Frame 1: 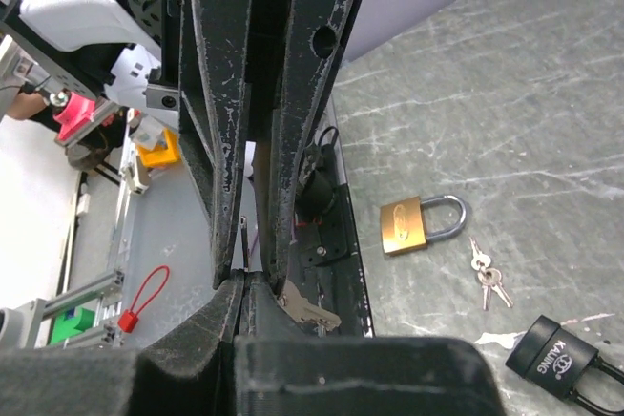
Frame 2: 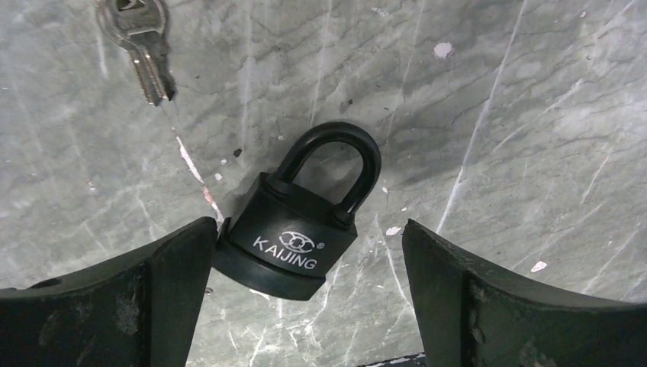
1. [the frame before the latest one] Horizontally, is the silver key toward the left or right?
right
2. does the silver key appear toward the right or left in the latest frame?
left
